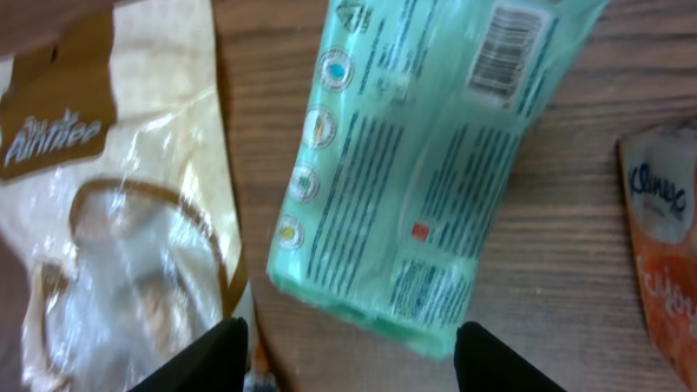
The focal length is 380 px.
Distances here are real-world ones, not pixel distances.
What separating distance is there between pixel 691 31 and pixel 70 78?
0.732 feet

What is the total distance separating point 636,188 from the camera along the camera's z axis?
110 mm

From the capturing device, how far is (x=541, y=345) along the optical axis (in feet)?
0.468

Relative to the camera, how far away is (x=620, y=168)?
0.404 feet

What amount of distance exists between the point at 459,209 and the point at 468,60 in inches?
1.74

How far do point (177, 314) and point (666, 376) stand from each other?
190 millimetres

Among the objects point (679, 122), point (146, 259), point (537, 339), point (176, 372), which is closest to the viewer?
point (176, 372)

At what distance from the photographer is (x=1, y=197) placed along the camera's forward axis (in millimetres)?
176

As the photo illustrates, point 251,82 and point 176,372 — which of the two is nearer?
point 176,372

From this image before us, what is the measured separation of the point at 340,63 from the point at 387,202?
47 mm

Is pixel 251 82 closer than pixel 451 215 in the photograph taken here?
No

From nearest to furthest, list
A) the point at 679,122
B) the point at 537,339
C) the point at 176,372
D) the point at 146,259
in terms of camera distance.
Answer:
the point at 176,372 → the point at 679,122 → the point at 537,339 → the point at 146,259

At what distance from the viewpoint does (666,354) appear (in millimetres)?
116

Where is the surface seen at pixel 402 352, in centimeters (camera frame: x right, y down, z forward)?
(2.3, 6.6, 16.1)

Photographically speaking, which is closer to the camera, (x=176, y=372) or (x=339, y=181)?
(x=176, y=372)

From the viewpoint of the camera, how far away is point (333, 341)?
169 millimetres

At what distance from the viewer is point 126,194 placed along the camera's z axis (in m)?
0.154

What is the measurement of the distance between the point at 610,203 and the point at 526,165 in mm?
30

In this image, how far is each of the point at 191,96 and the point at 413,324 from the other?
4.65 inches

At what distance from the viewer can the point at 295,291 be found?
0.141 metres

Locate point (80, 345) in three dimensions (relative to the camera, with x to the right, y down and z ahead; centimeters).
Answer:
(-13.0, 7.3, 18.6)

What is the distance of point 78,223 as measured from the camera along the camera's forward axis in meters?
0.165

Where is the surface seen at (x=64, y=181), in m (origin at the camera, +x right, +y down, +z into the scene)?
(-0.118, -0.006, 0.159)
